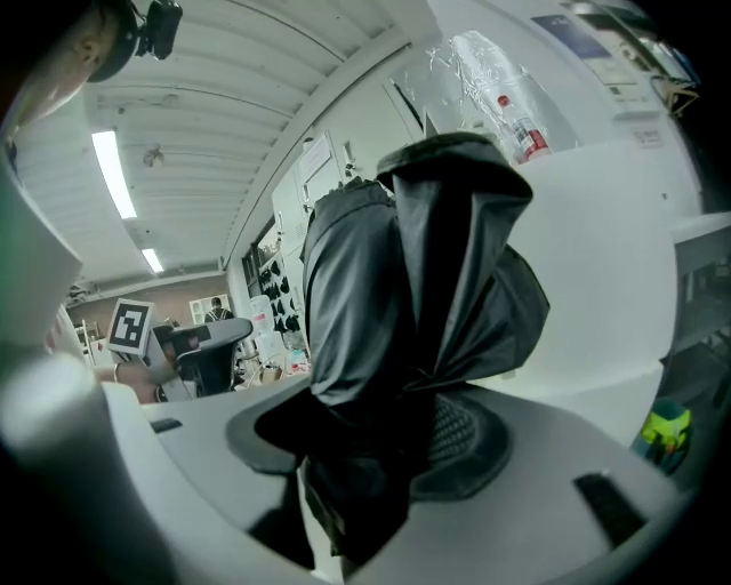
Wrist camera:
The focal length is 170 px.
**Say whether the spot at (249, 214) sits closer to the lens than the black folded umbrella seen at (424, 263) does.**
Nope.

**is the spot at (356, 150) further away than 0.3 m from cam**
Yep.

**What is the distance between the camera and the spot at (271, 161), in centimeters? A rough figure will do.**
161 cm.

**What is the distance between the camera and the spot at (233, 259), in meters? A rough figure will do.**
3.54 m.

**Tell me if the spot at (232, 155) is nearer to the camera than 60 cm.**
Nope.

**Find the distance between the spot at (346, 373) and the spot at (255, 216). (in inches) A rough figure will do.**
125 in.

